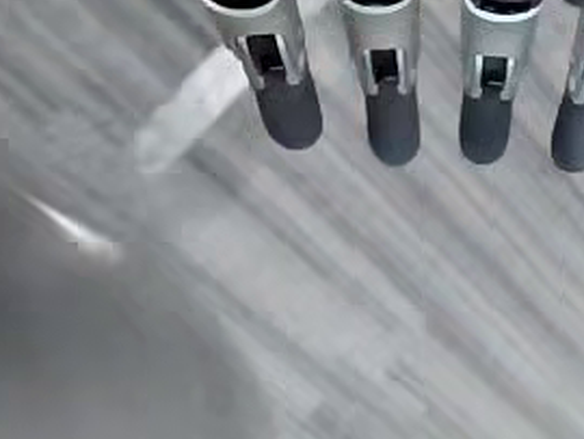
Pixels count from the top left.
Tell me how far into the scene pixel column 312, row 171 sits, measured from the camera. About 63.3 cm.
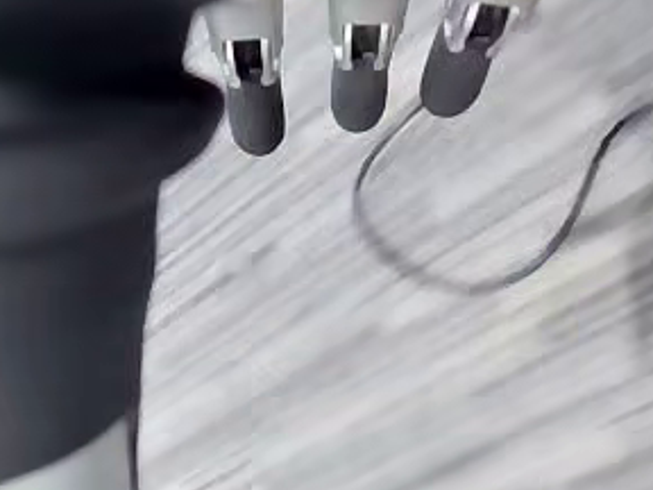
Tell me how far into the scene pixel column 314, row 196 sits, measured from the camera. About 65.1 cm.
